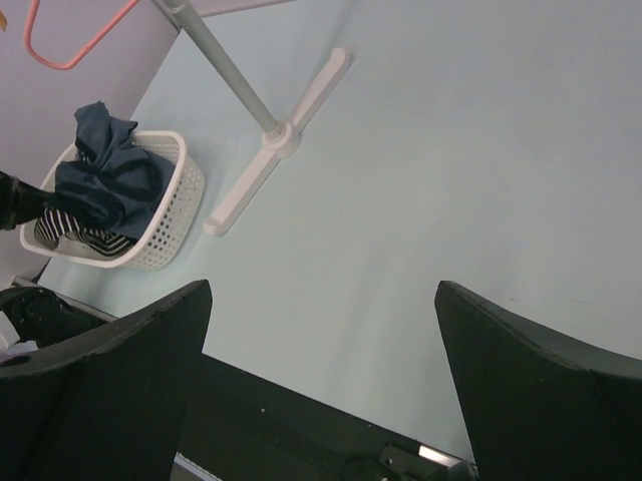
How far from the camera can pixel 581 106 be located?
460mm

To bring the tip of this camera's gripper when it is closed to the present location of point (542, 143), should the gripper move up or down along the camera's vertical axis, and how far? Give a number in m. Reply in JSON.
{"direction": "up", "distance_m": 0.135}

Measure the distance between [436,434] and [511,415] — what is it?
1.106ft

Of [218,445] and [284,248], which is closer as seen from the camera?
[218,445]

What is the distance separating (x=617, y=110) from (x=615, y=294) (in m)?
0.22

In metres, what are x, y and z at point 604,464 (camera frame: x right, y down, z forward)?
(0.046, 0.037, 0.064)

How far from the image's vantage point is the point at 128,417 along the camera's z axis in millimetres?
89

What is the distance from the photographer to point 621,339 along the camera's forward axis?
356 mm

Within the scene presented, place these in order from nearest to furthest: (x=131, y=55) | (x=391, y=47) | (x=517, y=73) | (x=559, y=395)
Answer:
(x=559, y=395)
(x=517, y=73)
(x=391, y=47)
(x=131, y=55)

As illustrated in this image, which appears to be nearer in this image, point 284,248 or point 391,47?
point 284,248

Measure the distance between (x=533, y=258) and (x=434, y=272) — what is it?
0.340 ft

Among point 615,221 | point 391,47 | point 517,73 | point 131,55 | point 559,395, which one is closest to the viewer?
point 559,395

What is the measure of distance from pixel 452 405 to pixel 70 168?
671 millimetres

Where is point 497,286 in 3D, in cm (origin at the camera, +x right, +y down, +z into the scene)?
(18.4, 4.6, 41.8)

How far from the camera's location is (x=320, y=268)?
0.52 metres

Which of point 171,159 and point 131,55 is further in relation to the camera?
point 131,55

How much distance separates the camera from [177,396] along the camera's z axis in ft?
0.38

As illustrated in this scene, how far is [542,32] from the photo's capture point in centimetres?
52.5

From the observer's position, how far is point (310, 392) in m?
0.45

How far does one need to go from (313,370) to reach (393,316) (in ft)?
0.38

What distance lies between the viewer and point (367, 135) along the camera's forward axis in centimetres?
57.4

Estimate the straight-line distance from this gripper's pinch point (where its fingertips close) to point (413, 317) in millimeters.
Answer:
315

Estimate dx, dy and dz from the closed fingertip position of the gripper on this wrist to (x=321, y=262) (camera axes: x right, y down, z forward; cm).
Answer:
(-0.4, 0.8, 37.0)

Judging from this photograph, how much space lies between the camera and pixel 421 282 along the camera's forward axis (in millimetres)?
453

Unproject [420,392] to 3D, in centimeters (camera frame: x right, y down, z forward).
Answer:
(9.9, 15.5, 40.6)

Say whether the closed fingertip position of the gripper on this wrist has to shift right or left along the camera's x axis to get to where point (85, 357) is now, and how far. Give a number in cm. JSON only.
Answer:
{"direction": "left", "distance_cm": 4.6}
